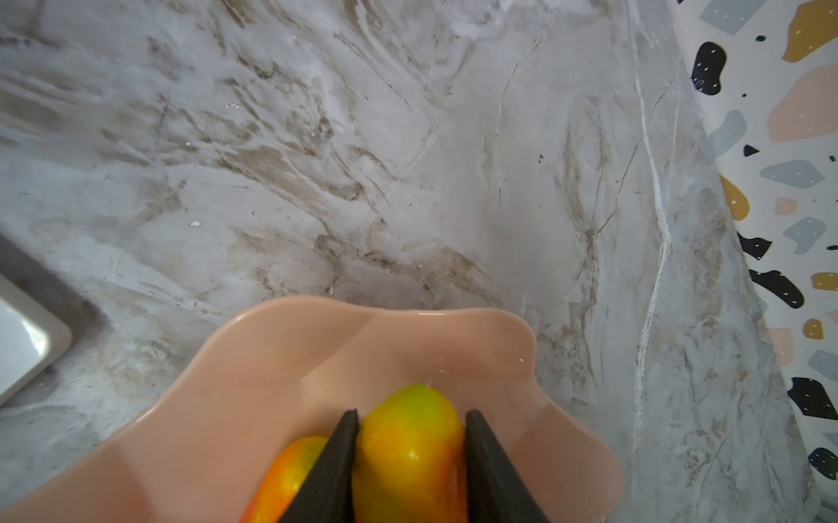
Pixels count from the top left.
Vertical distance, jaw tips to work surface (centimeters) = 8.0
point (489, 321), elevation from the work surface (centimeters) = 6.6
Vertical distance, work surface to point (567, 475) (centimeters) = 5.4
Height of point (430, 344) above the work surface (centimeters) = 4.6
